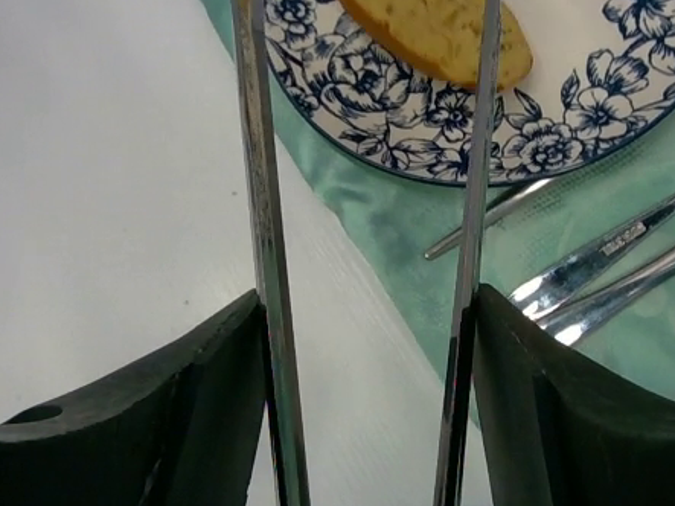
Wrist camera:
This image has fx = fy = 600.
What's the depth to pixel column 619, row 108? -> 0.235 m
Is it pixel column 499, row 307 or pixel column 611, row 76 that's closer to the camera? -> pixel column 499, row 307
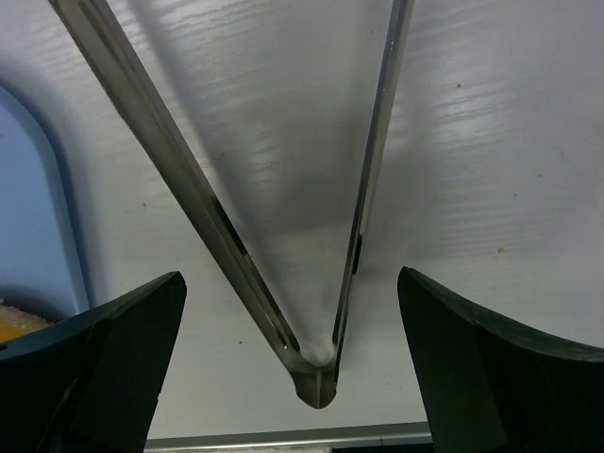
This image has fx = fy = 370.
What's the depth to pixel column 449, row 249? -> 0.157 m
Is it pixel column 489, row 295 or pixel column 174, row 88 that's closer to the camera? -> pixel column 174, row 88
